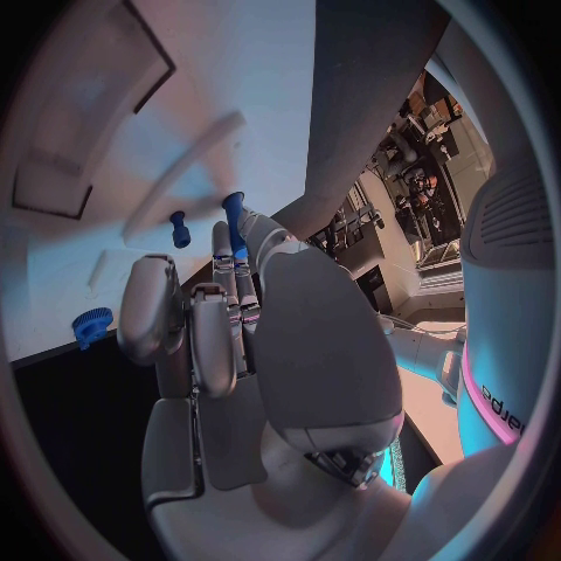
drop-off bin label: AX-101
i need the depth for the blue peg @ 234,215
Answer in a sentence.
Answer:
Relative to the camera, the blue peg @ 234,215 sits at a depth of 12.9 centimeters.
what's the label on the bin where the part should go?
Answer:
the part should go in the bin labelled AX-101.
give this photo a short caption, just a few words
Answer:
robot hand at a white table
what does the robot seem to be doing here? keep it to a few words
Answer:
handling small parts on a table
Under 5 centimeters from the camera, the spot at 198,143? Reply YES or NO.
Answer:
NO
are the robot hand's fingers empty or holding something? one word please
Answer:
holding
